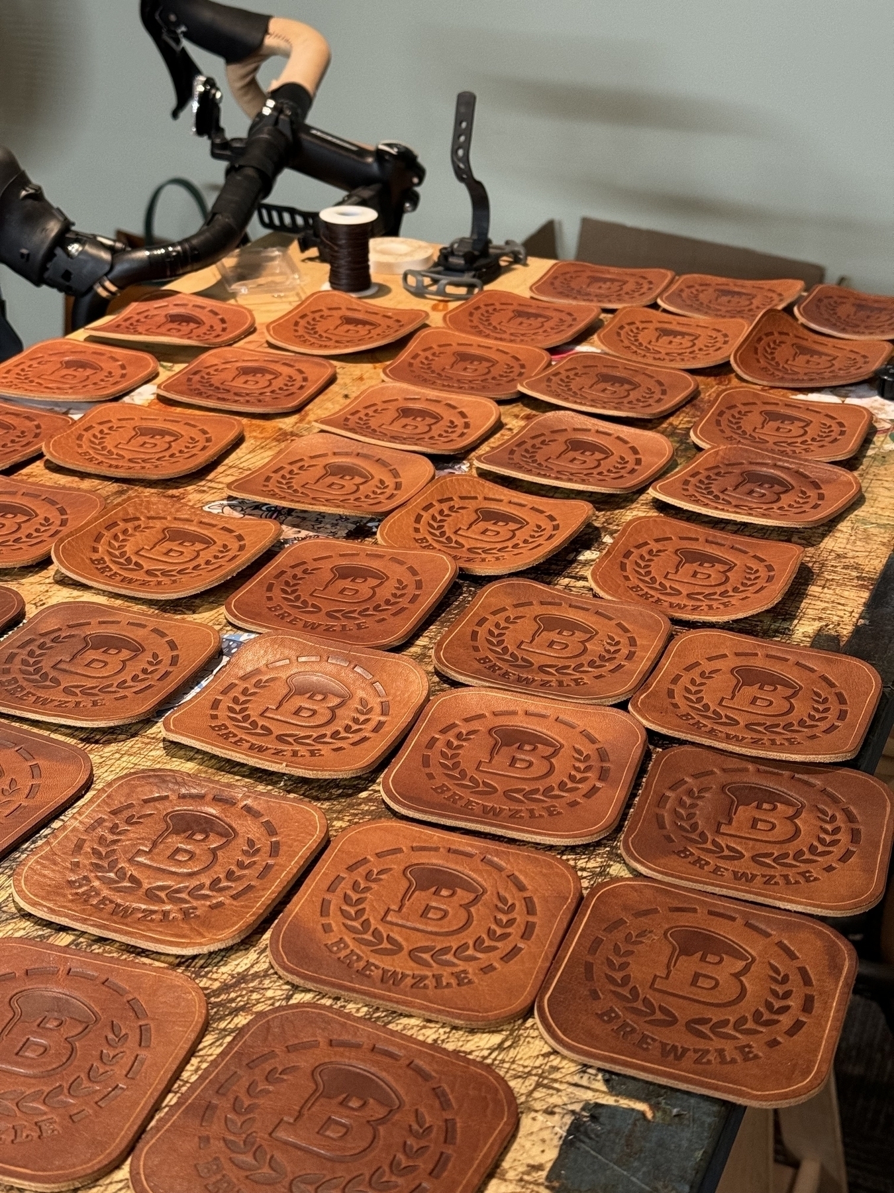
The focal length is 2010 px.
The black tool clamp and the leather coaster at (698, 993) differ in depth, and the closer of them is the leather coaster.
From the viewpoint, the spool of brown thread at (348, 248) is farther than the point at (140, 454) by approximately 210 mm.
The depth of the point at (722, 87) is 1477 mm.
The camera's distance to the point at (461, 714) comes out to 835 mm.
